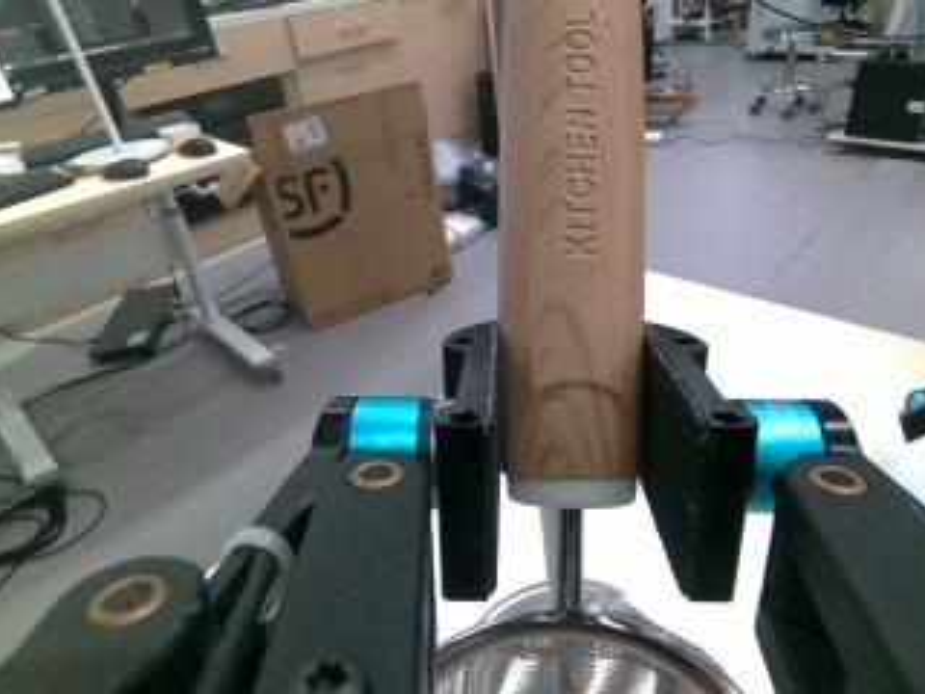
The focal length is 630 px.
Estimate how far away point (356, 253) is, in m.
1.932
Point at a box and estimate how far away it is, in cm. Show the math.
Location: (345, 186)
Endpoints: (329, 102), (372, 306)
Size in pixels = sqrt((372 - 329)^2 + (306 - 102)^2) = 208 px
Physical size: about 62.6 cm
Distance = focal length * physical size / size in pixels = 630 * 62.6 / 208 = 189.6 cm
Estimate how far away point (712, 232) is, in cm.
234.4
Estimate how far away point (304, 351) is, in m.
1.874
